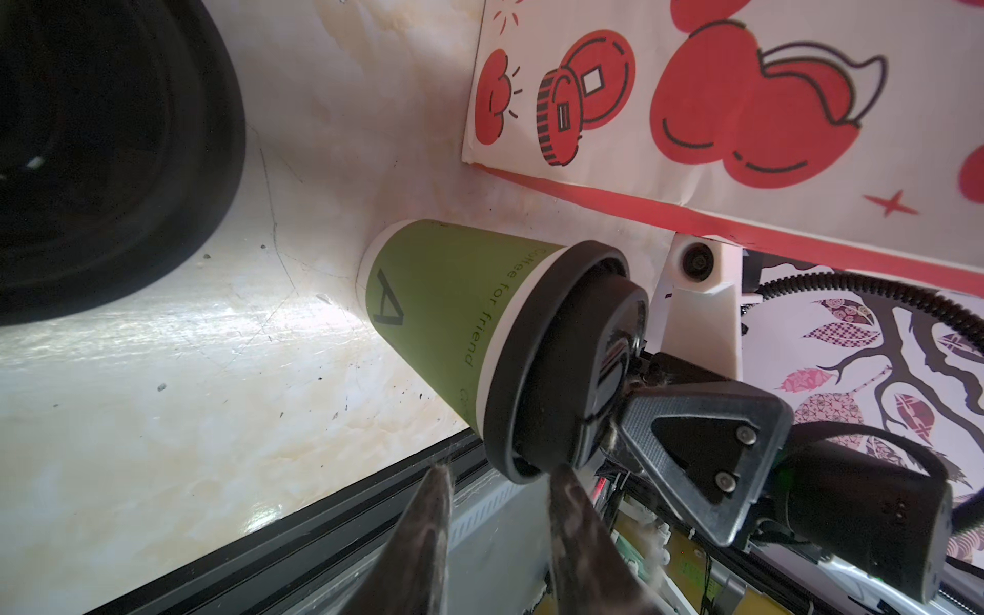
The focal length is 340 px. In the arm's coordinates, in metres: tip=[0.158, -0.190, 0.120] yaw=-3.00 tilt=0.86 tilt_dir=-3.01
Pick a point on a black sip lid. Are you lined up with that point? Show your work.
Black sip lid: at (553, 362)
Going straight down, the gripper lands at: (306, 331)
Offset right in the picture ≈ 0.028 m
Offset up in the picture ≈ 0.025 m, after correcting for the viewing angle (in raw pixels, the point is below the landing spot)
Picture right, in the arm's axes = (cos(yaw), sin(yaw)) = (cos(-3.00), sin(-3.00)) = (-0.990, -0.141)
Picture up, in the arm's axes = (-sin(yaw), cos(yaw)) = (0.141, -0.990)
Move = offset right × picture right + offset up × picture up = 0.028 × (-0.990, -0.141) + 0.025 × (0.141, -0.990) = (-0.024, -0.029) m
New position = tip + move = (0.158, -0.190) + (-0.024, -0.029) = (0.134, -0.219) m
Distance to move = √((-0.024)² + (-0.029)²) = 0.038 m
Lined up (within 0.02 m)? 0.038 ≥ 0.02, so no
